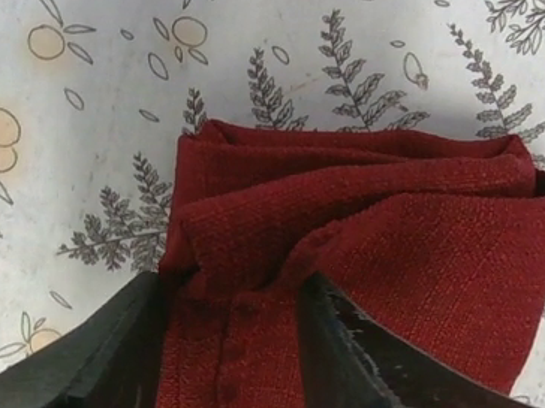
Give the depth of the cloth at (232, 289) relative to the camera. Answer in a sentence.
It's 14.6 cm away.

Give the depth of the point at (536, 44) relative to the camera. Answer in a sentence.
It's 15.7 cm away.

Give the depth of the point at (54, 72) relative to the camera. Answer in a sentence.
It's 15.1 cm away.

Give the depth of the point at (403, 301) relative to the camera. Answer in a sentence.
It's 15.3 cm away.

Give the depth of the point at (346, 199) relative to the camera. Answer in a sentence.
It's 14.2 cm away.

